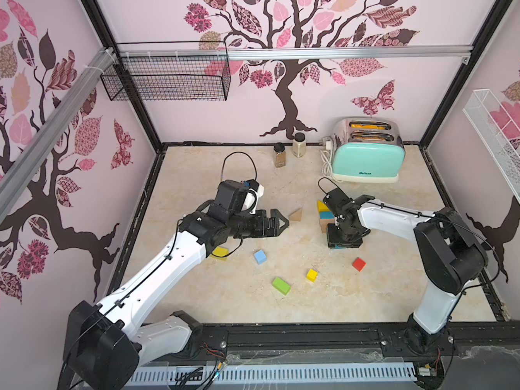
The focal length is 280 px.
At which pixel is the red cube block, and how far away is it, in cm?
(358, 263), 89.2 cm
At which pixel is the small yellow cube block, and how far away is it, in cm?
(312, 275), 85.9 cm
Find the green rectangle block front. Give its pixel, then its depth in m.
(281, 284), 0.846 m
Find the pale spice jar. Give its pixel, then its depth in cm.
(299, 144), 113.6 cm
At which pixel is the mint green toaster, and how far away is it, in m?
(366, 150), 0.992 m
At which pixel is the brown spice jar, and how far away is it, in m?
(280, 157), 1.128 m
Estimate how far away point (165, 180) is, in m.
1.133
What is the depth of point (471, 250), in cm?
50.3
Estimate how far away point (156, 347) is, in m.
0.536
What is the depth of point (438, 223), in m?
0.538
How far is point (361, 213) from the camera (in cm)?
67.0
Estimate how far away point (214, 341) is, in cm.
75.1
